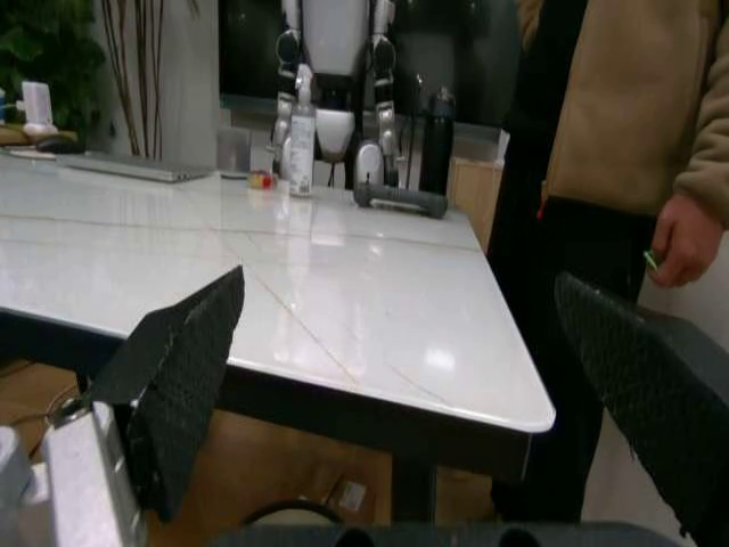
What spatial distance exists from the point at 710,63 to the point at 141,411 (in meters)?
0.82

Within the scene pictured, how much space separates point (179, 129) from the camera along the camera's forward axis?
9.118 feet

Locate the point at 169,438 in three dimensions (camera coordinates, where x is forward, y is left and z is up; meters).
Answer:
(0.079, 0.041, -0.027)

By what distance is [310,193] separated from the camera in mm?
868

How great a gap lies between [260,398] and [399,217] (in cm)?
54.7

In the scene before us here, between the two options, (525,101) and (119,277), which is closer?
(119,277)

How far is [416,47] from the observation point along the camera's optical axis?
88.51 inches

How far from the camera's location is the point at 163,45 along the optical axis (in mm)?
2679

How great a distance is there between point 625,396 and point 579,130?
67.0cm

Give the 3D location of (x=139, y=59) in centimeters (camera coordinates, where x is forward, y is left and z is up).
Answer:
(252.1, 152.7, 109.8)

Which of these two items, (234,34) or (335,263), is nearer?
(335,263)

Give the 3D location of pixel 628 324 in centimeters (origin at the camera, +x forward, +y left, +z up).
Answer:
(9.5, -6.9, -1.0)

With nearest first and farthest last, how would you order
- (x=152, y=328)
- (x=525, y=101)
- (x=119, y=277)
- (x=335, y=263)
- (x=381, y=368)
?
(x=152, y=328), (x=381, y=368), (x=119, y=277), (x=335, y=263), (x=525, y=101)

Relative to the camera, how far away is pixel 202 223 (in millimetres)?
602

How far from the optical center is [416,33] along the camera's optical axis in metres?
2.23

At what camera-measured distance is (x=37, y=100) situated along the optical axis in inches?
65.33

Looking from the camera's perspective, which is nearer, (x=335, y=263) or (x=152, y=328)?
(x=152, y=328)

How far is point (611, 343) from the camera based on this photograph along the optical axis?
0.331 feet

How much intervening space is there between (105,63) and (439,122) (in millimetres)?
2832

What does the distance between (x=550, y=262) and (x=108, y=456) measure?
0.79m

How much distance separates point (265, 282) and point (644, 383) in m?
0.38

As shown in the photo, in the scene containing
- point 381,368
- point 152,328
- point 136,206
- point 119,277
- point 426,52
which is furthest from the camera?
point 426,52

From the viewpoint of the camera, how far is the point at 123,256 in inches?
17.55
